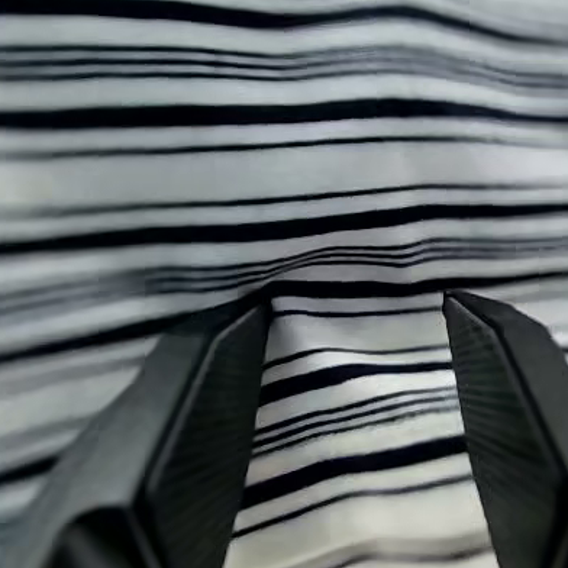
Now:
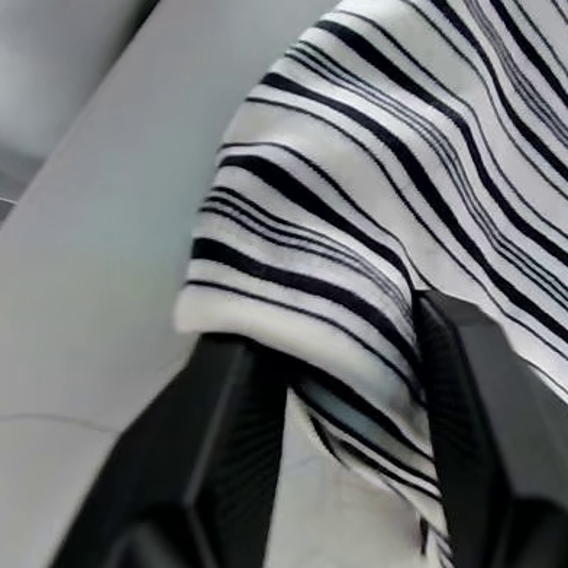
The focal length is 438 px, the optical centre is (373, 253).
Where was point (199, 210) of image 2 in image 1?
moved
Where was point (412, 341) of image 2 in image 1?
moved
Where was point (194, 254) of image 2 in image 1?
moved
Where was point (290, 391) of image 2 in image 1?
moved
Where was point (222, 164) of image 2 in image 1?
moved
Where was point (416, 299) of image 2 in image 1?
on the gripper
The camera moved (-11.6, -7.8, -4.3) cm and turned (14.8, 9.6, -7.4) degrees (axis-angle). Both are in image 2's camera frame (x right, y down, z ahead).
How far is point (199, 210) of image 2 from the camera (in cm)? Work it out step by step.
Same point in image 1: it moved, so can't triangulate
Estimated depth ≈ 8.3 cm
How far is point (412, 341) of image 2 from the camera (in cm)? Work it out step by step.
Same point in image 1: it moved, so can't triangulate
Estimated depth ≈ 8.7 cm
